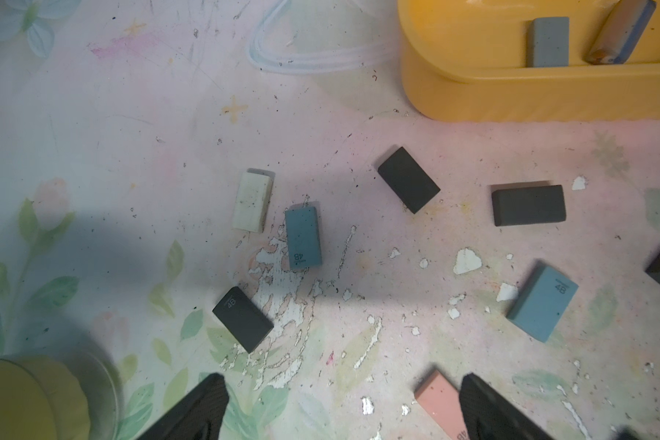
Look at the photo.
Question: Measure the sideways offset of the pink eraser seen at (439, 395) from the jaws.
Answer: That's 2.6 inches right.

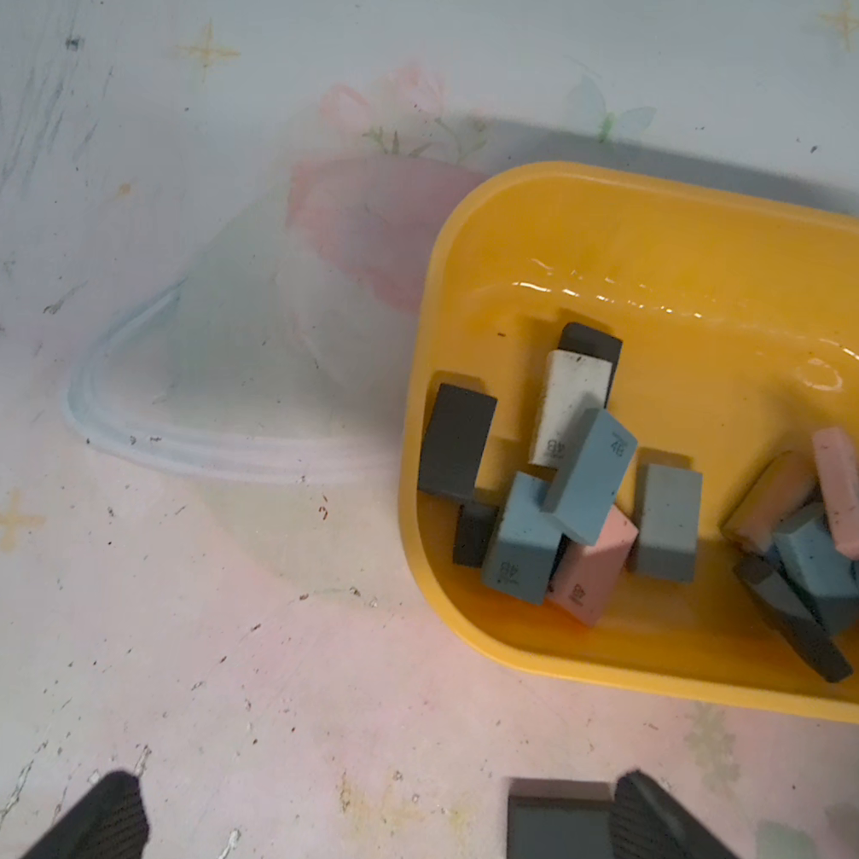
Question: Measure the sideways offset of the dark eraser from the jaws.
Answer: That's 2.6 inches right.

